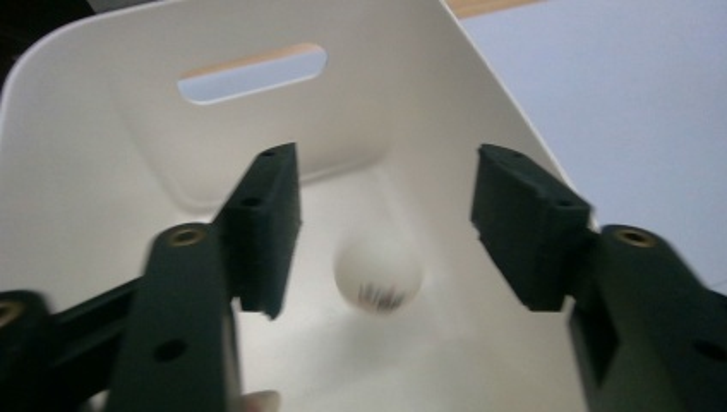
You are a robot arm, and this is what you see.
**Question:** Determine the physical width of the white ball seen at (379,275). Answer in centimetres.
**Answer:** 6cm

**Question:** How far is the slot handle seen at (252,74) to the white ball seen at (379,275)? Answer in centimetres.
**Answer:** 22cm

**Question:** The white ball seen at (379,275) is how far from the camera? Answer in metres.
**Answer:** 0.26m

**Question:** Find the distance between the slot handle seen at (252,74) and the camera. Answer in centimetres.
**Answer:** 34cm

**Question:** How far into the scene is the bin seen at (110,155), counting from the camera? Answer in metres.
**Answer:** 0.20m

